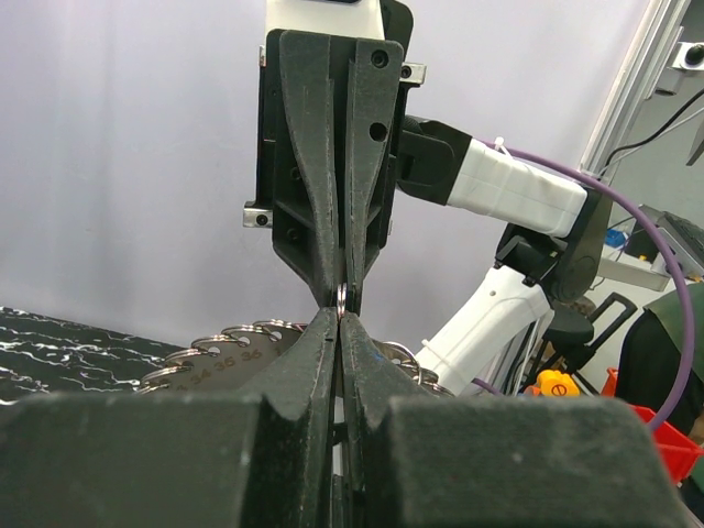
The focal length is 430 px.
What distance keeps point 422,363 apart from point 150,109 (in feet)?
1.70

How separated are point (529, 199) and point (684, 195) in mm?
527

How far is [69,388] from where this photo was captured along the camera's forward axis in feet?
1.82

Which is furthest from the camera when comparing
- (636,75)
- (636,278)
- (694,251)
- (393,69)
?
(636,278)

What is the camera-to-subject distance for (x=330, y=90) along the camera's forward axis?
0.607 feet

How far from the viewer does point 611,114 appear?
0.65 m

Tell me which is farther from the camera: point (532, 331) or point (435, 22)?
point (532, 331)

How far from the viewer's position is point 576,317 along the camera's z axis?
173.6 cm

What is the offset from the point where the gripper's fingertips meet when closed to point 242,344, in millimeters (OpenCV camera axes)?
(-34, 10, 5)

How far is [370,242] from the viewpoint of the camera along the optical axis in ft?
0.69

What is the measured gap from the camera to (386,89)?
18.7cm

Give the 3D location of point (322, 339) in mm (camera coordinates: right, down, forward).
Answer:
(-5, 19, 112)

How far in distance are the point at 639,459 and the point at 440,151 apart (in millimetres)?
300

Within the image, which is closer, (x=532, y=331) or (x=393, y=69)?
(x=393, y=69)

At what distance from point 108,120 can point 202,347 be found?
1.975ft

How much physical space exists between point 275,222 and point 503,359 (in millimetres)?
666

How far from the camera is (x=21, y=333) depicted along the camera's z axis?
2.086ft

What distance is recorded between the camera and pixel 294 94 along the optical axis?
182mm

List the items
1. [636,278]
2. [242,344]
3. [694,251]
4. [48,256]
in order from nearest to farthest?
[242,344] → [694,251] → [48,256] → [636,278]

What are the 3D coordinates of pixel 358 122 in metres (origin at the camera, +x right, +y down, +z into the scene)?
(0.006, -0.061, 0.182)

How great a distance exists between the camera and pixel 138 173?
0.65m

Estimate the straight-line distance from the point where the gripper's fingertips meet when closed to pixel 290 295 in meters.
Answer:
0.58

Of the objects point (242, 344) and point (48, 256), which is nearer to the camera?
point (242, 344)

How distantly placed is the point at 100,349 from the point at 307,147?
620 millimetres

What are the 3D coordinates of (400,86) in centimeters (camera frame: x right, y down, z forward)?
(2.7, -8.6, 20.3)

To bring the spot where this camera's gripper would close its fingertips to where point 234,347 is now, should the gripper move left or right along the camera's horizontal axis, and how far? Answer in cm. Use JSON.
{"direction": "left", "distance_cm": 3.7}

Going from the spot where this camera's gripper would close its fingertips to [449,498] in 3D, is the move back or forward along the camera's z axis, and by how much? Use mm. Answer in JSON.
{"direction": "back", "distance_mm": 118}
